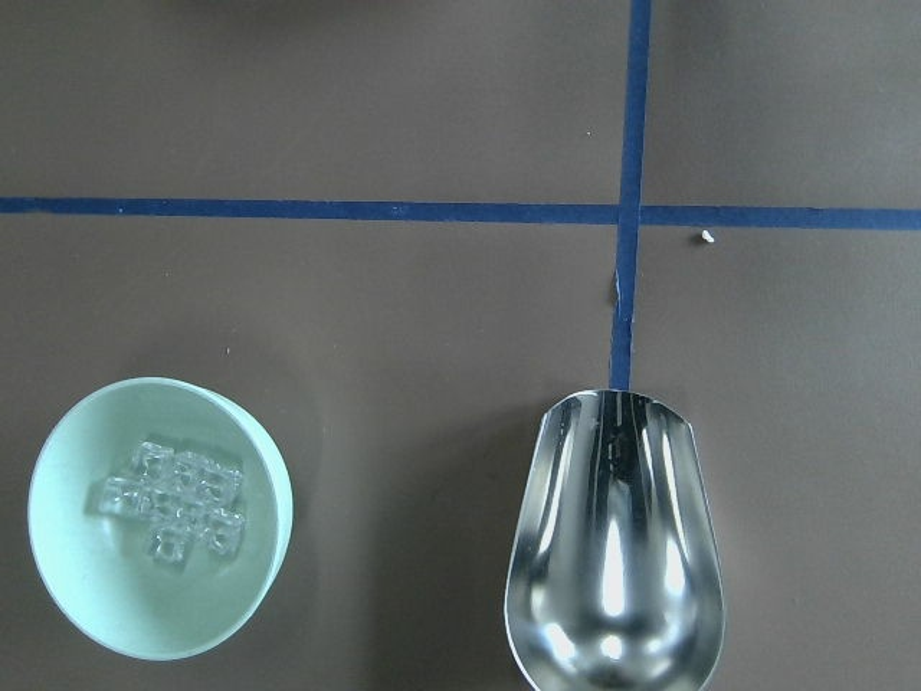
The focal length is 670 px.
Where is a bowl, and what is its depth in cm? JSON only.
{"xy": [87, 576], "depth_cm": 35.0}
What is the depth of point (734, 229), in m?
0.329
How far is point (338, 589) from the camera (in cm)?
36.2
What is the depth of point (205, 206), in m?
0.378
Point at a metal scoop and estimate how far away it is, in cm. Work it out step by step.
Location: (616, 560)
Opposite edges: (514, 540), (714, 540)
Size in pixels = 714 - 514 = 200 px
Real size ≈ 9.3 cm
Depth = focal length * real size / size in pixels = 670 * 9.3 / 200 = 31.2 cm
